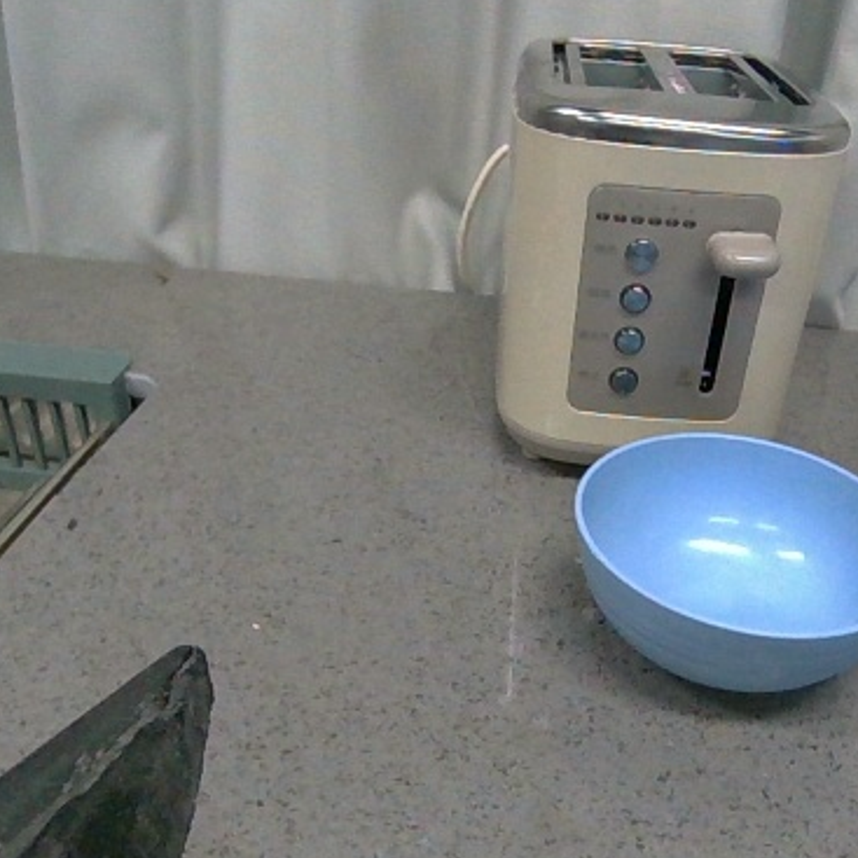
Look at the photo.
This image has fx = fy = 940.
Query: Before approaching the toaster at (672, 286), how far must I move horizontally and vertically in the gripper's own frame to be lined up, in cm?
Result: 6.8 right; 5.8 down
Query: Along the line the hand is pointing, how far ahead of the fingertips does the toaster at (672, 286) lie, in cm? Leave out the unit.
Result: 34.0
